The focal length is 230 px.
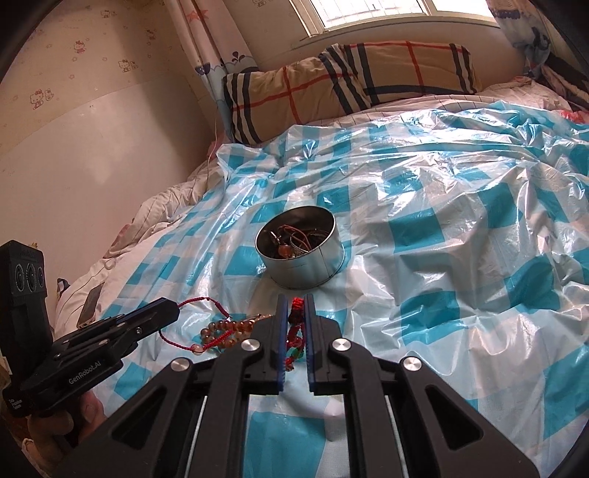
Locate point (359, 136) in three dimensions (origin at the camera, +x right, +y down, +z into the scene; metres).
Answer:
(0.187, -0.325, 0.592)

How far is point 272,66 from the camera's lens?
874mm

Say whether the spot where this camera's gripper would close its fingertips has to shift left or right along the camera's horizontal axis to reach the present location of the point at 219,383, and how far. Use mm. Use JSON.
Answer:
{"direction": "left", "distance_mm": 24}

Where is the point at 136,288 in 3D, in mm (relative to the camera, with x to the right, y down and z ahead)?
(-305, 80, 352)

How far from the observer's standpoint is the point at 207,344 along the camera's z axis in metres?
0.200

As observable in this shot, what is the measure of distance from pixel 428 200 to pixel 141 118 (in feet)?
3.919

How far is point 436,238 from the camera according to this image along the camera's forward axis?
7.75 inches

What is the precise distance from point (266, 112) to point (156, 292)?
33.59 inches

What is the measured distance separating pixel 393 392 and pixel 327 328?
4.0 cm

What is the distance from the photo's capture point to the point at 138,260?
1.434ft

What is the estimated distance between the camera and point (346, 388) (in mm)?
62

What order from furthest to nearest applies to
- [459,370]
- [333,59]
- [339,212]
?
[333,59], [339,212], [459,370]

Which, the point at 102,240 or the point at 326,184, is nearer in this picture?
the point at 326,184

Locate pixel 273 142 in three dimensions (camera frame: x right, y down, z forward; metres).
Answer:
(-0.081, -0.384, 0.774)

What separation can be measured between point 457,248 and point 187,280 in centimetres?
38.2

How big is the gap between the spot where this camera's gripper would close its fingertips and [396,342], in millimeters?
89

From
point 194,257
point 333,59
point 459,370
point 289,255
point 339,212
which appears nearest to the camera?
point 459,370

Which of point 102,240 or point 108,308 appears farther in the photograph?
point 102,240

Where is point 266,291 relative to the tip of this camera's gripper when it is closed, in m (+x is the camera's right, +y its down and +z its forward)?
(-0.035, 0.016, 0.134)

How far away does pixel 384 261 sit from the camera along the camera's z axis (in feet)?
0.739

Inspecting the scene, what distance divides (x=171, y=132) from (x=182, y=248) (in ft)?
2.985

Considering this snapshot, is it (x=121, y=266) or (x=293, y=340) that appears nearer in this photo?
(x=293, y=340)

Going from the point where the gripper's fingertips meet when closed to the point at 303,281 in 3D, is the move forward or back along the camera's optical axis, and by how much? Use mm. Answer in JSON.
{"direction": "forward", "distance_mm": 117}

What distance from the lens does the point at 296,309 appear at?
0.383 feet

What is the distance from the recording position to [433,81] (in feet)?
1.976

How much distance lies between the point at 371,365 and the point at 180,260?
40.6 cm

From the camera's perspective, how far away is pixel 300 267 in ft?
0.764
